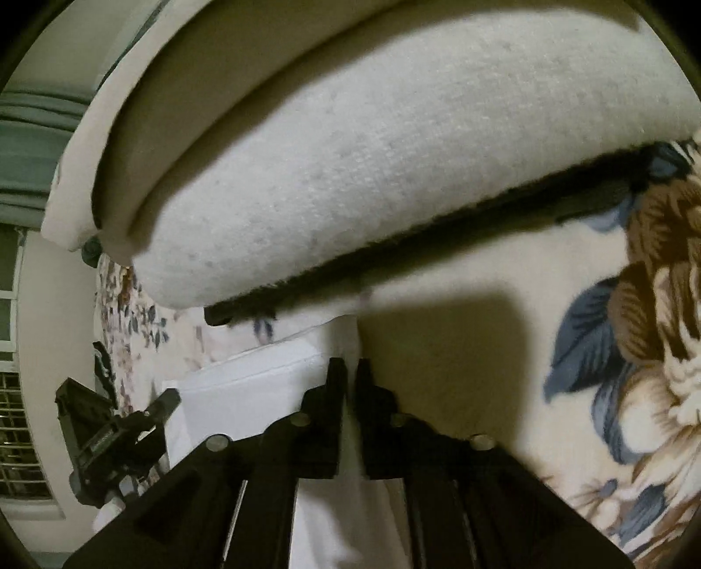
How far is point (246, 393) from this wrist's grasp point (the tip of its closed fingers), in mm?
71

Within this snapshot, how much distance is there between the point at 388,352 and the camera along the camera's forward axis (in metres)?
0.12

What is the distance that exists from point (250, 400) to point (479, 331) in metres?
0.13

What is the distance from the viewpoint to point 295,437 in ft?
0.23

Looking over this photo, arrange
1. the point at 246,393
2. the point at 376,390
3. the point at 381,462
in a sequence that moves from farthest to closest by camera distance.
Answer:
the point at 246,393, the point at 376,390, the point at 381,462

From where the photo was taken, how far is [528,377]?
3.45 inches

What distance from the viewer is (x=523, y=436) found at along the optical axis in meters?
0.09

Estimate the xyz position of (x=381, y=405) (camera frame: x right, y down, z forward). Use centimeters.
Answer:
(1.0, 3.5, 8.6)

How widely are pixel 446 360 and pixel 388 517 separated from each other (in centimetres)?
8.1

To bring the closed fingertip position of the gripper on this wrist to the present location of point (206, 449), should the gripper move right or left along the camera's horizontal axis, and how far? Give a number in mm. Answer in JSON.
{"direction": "left", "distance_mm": 42}

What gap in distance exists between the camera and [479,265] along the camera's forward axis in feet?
0.32

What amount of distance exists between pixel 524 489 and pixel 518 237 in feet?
0.29

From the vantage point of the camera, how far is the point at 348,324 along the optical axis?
12.1 centimetres

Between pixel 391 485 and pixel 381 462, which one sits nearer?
pixel 381 462

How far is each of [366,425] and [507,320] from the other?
0.215 feet

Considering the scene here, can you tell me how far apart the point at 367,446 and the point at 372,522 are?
68mm

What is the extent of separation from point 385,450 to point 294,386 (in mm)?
73

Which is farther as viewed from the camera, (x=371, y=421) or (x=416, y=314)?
(x=416, y=314)

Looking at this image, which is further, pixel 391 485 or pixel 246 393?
pixel 246 393

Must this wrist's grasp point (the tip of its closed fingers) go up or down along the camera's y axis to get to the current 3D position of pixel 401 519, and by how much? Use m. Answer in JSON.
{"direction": "down", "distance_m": 0.068}

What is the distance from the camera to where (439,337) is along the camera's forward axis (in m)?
0.11

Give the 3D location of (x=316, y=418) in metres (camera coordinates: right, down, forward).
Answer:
(-0.012, 0.037, 0.080)

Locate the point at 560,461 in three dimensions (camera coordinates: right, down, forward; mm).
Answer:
(89, 69, 75)

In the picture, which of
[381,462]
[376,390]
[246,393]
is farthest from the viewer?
[246,393]

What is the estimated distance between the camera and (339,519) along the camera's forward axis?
10.5 centimetres

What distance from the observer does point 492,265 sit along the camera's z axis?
0.10m

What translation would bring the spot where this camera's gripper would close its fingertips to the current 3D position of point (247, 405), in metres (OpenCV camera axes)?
(-0.066, 0.027, 0.019)
